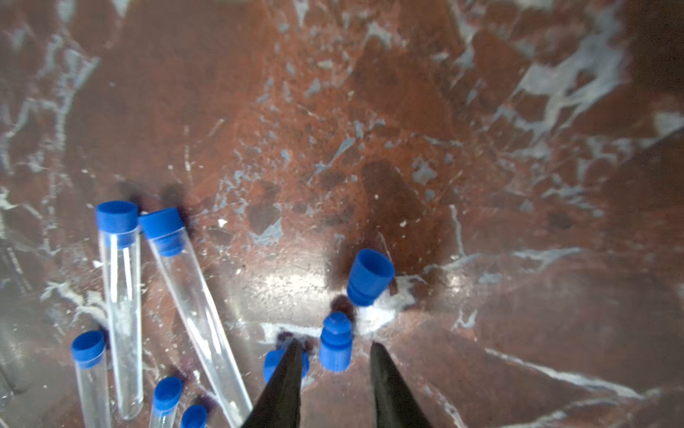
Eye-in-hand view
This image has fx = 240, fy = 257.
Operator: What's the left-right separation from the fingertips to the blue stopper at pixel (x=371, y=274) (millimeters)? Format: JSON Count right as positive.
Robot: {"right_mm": 13}
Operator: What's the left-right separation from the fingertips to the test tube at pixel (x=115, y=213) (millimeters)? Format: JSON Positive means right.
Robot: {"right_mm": -105}
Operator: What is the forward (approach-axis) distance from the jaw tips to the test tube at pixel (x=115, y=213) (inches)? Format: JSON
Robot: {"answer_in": 1.6}
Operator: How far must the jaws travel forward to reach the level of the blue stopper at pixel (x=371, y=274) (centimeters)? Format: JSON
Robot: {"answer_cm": 0.9}
